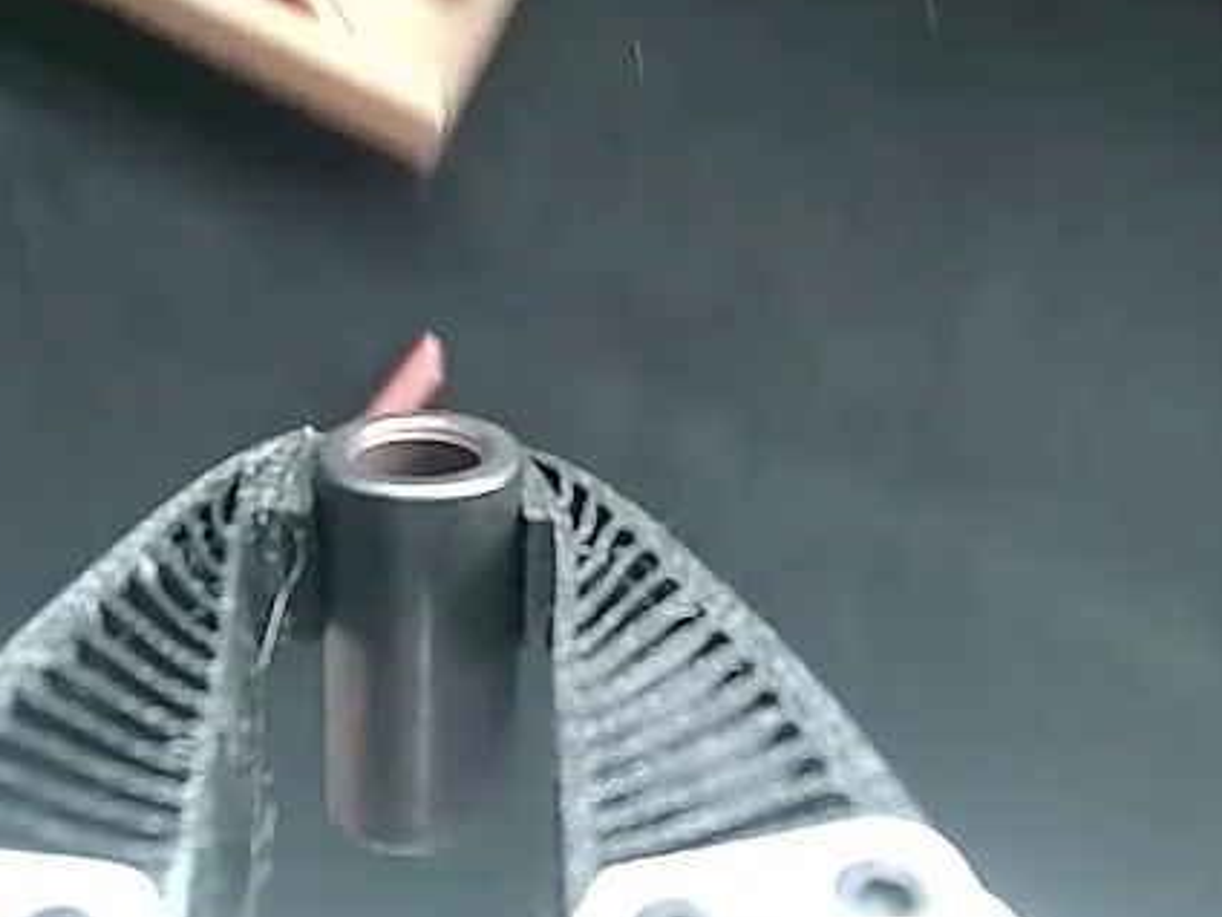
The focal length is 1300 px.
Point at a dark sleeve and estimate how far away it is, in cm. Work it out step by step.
Location: (407, 644)
Edge pixels: (413, 855), (421, 411)
Span in pixels = √((421 - 413)² + (855 - 411)²) = 444 px
Physical span ≈ 4.3 cm
Distance = focal length × physical span / span in pixels = 1300 × 4.3 / 444 = 12.6 cm
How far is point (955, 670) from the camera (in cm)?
33.6
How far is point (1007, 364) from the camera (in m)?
0.355
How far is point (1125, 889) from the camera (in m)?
0.327
